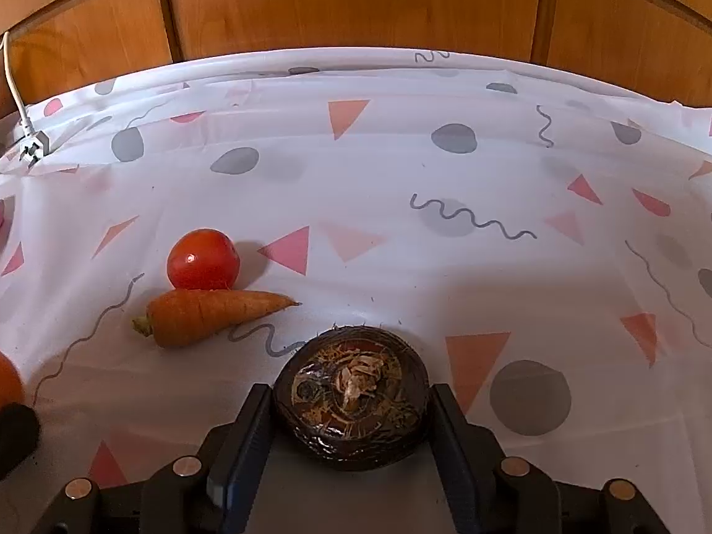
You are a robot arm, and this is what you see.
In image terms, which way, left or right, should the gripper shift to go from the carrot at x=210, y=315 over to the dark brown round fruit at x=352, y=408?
right
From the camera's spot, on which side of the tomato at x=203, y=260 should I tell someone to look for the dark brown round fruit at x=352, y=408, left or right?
right
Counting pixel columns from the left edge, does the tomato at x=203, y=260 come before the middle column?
yes
